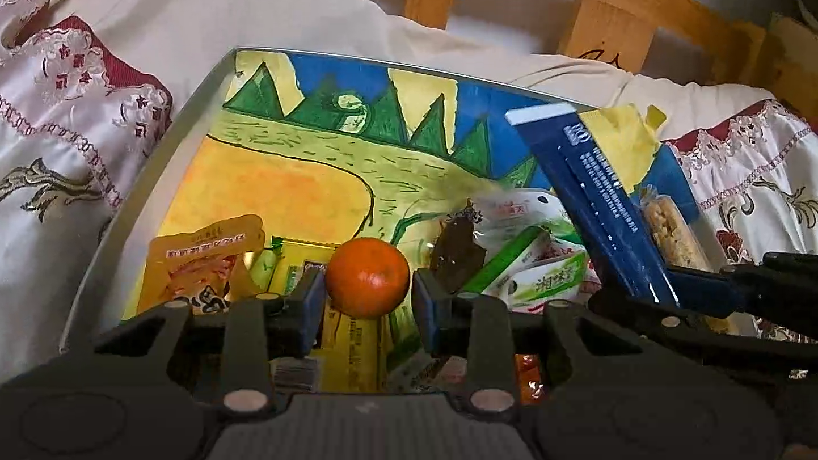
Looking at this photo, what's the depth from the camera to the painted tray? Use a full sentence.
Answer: Measured from the camera, the painted tray is 20.3 cm away.
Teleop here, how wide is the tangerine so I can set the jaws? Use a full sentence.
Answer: The breadth of the tangerine is about 3.1 cm.
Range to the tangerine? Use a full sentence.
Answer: Looking through the camera, the tangerine is about 14.6 cm away.
